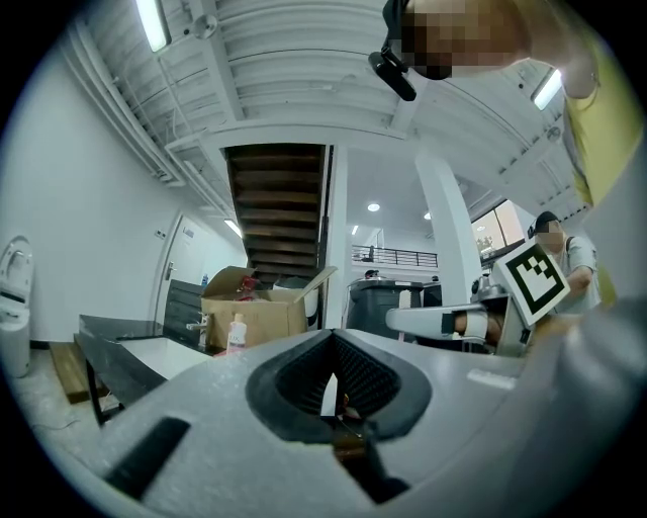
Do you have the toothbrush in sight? No
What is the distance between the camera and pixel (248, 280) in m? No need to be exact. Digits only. 1.1
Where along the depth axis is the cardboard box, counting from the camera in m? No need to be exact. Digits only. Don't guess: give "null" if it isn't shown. 0.6
